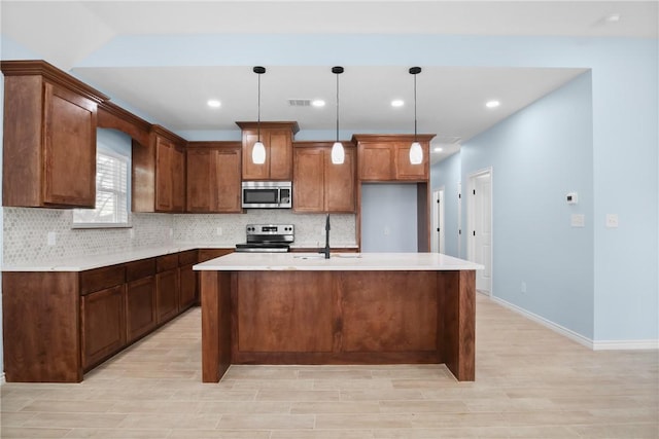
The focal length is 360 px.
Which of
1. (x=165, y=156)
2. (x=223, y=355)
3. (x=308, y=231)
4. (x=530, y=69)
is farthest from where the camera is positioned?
(x=308, y=231)

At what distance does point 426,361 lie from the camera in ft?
9.75

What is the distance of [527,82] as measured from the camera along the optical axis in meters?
3.67

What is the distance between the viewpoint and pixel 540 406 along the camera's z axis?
7.61 feet

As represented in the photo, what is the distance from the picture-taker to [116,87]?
379cm

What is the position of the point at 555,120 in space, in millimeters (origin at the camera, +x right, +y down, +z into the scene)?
(2462, -1077, 3891)

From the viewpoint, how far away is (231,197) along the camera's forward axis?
5.29 m

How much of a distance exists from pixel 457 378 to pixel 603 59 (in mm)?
3232

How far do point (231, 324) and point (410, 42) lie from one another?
296 centimetres

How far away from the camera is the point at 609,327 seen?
11.0ft

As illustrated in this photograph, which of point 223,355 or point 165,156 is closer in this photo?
point 223,355

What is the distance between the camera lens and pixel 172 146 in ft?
16.1

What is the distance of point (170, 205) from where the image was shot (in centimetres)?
480

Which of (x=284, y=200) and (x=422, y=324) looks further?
(x=284, y=200)

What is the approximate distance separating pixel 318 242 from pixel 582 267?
3.24 metres

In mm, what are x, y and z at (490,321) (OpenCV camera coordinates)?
(1928, 1220, 4273)

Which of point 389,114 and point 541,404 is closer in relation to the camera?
point 541,404

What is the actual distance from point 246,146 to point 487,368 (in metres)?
4.02

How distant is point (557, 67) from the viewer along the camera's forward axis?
334 cm

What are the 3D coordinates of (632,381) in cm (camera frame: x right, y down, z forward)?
(227, 122, 267)

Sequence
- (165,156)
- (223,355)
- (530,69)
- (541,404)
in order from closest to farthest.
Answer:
(541,404)
(223,355)
(530,69)
(165,156)

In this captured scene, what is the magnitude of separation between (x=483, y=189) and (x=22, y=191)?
5.97 meters

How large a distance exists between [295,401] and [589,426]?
1.79m
